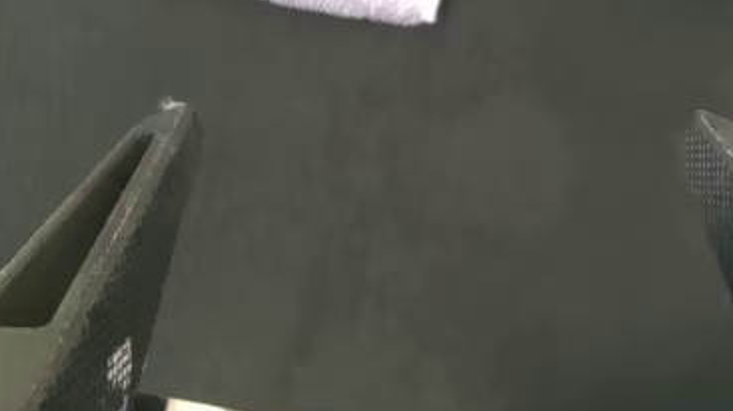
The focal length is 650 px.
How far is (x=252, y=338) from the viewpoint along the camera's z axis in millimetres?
321

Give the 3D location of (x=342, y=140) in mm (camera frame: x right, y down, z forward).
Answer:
(-11, -31, 302)

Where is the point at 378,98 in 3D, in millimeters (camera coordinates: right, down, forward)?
(6, -50, 298)

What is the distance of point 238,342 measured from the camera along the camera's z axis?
12.67 inches

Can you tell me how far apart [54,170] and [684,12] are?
0.987 ft

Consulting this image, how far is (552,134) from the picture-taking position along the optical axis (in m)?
0.299

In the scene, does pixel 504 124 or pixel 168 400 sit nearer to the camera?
pixel 504 124

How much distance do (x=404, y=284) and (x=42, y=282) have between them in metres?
0.235

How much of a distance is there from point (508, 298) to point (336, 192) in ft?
0.319

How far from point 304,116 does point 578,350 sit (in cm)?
17.4

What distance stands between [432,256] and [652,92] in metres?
0.128

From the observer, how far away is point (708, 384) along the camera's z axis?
0.320 meters

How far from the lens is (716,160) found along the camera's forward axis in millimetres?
110

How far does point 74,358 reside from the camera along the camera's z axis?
0.079 m

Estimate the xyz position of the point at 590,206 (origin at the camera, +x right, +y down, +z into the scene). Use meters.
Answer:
(0.107, 0.000, 0.305)

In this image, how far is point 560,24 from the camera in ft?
0.949

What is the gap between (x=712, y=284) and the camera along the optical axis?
311 mm

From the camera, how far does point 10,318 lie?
84 mm

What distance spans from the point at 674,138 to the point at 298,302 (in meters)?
0.194

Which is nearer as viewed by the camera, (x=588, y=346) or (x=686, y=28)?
(x=686, y=28)
